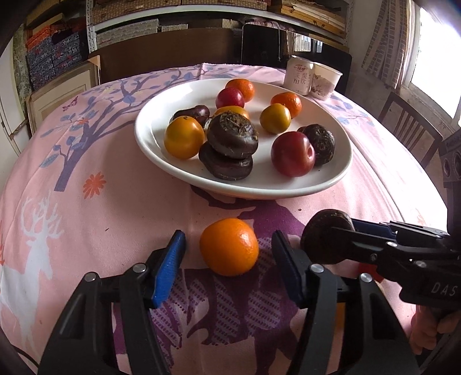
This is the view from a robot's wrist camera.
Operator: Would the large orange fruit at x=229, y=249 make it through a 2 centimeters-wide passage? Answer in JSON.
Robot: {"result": false}
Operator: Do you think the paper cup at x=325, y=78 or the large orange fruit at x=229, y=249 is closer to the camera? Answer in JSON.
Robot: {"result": "large orange fruit"}
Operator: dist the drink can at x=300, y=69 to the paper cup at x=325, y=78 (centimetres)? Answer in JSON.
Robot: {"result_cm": 6.6}
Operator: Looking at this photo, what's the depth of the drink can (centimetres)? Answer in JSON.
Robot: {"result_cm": 29.6}
